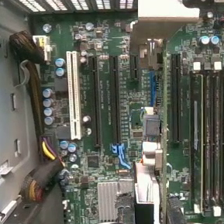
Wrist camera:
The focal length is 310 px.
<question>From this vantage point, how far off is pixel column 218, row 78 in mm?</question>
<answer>302 millimetres.</answer>
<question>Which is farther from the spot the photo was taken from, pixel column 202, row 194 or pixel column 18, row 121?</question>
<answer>Pixel column 202, row 194.</answer>
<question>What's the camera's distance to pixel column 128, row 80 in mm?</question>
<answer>308 millimetres.</answer>
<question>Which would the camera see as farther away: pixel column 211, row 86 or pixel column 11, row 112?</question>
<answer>Pixel column 211, row 86.</answer>
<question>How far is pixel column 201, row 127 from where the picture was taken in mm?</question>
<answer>277 millimetres.</answer>
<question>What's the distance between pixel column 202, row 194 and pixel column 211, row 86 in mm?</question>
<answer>112 millimetres.</answer>
